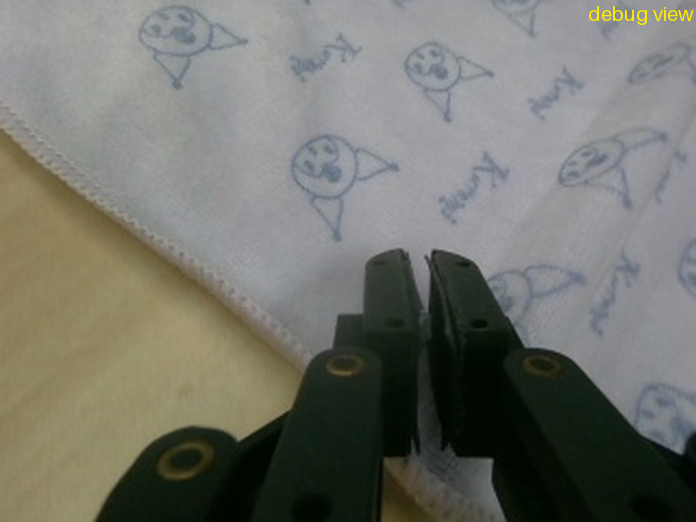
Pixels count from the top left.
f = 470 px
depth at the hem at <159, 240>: 114 millimeters
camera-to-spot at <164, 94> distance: 141 millimeters
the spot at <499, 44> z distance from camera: 184 millimeters
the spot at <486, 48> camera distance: 182 millimeters
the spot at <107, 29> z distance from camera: 151 millimeters
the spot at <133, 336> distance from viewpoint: 128 millimeters
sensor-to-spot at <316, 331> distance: 114 millimeters
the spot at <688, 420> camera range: 118 millimeters
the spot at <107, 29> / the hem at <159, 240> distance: 83 millimeters
